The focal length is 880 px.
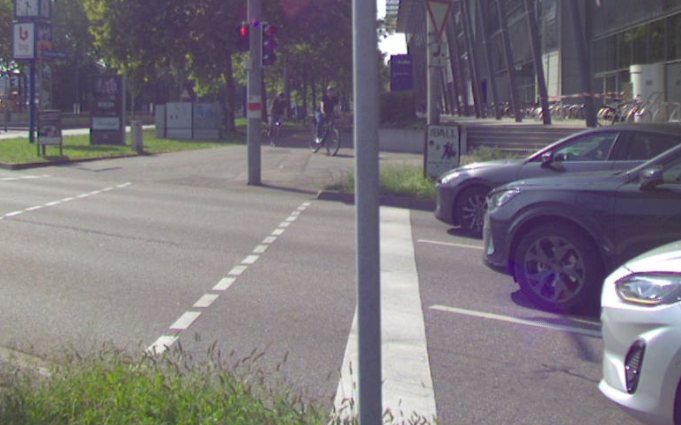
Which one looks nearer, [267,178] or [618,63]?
[267,178]

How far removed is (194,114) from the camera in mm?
37749

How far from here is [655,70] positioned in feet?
127

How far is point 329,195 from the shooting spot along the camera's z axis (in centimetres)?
1546

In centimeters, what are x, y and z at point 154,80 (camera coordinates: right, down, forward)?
(-966, -661, 4483)

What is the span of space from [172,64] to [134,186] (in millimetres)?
28396

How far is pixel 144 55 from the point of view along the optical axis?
43.5 m

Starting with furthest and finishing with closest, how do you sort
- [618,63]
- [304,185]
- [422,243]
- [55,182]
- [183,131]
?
[618,63] → [183,131] → [55,182] → [304,185] → [422,243]

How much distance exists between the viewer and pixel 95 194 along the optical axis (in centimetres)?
1650

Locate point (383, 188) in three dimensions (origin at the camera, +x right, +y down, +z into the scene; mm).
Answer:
(717, -405, 14996)

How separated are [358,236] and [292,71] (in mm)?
61186

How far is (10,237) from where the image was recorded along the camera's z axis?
10.5 m

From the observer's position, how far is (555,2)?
174 ft

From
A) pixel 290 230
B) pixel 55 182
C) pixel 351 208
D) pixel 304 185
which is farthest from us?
pixel 55 182

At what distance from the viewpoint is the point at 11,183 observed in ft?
61.8

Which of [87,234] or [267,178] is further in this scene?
[267,178]

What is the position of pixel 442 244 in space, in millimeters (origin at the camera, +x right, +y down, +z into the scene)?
(1228, 361, 10850)

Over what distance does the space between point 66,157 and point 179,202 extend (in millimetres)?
10028

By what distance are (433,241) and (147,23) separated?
30889mm

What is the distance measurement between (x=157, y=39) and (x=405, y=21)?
38.4 meters

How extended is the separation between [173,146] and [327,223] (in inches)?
812

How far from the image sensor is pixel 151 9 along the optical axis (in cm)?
3829

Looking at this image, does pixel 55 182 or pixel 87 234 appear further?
pixel 55 182
